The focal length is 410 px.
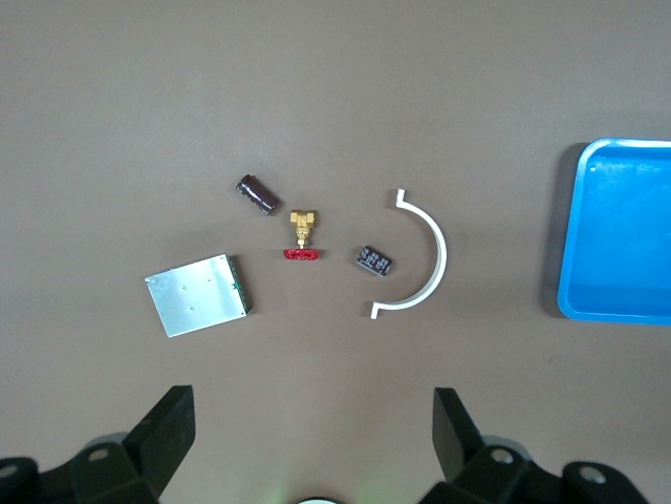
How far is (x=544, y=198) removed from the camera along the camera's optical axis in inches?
23.78

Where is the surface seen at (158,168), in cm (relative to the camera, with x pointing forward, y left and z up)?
(61.1, 27.2, 13.3)

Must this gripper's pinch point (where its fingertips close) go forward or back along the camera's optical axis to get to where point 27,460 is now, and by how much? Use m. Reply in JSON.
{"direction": "back", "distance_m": 0.049}

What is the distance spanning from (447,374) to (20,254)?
708 millimetres

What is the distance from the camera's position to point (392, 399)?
0.668 meters

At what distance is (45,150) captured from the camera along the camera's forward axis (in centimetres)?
60.9

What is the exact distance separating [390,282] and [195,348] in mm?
333

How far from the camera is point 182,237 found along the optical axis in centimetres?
62.9

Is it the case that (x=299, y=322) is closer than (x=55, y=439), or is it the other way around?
(x=299, y=322)

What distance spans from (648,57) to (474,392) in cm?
55.2

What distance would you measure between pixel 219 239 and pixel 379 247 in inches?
9.69

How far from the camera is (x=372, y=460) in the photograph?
690mm

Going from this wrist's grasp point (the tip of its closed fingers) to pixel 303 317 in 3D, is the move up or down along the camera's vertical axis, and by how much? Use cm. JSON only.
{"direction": "down", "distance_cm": 3.5}

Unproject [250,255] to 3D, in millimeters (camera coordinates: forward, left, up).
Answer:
(632, 138, 1)

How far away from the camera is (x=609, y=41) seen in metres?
0.562

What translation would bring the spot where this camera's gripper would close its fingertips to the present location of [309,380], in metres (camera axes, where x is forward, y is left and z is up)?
(0.502, 0.037, -0.141)

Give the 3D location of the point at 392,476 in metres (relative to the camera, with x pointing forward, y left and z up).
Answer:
(0.694, -0.092, -0.377)

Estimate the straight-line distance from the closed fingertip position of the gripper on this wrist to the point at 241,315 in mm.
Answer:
467

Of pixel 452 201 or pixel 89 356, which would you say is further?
pixel 89 356

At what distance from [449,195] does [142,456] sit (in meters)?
0.559

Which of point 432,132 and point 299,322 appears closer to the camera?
point 432,132

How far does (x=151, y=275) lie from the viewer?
0.641 meters

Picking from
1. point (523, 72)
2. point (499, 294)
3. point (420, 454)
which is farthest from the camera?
point (420, 454)

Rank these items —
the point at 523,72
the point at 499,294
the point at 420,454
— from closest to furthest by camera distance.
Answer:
the point at 523,72 < the point at 499,294 < the point at 420,454

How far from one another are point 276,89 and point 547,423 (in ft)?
2.240

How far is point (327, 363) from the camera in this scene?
660 millimetres

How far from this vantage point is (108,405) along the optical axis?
68.4 cm
